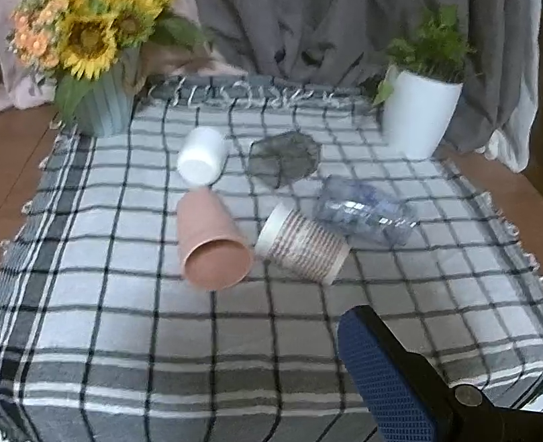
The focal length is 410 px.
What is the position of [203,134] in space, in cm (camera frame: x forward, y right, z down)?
(56.7, -9.5, -12.2)

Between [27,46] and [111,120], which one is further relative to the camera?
[111,120]

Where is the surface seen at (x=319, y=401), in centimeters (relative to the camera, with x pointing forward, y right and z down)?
(35.9, 5.2, 16.6)

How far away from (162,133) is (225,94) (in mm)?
164

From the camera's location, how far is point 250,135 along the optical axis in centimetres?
70.7

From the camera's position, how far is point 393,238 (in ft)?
1.65

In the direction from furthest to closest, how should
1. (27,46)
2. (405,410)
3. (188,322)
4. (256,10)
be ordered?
(256,10)
(27,46)
(188,322)
(405,410)

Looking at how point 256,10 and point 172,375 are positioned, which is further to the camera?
point 256,10

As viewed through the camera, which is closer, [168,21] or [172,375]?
[172,375]

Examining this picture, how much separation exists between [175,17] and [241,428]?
0.63 metres

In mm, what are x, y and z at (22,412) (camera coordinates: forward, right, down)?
(309, -222, 189)

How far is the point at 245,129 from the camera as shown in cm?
72.0

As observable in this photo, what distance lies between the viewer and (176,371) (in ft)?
1.18

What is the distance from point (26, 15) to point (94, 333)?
1.411 feet

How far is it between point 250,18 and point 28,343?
2.113ft

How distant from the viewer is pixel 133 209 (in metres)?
0.52

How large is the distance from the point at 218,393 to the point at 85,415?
4.86 inches

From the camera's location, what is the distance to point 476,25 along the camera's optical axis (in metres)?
0.65

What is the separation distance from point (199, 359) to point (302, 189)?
0.31 m

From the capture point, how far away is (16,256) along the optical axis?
422mm

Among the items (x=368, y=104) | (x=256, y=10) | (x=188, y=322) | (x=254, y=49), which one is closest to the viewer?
(x=188, y=322)

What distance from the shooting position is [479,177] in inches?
28.15

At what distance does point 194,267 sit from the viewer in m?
0.43
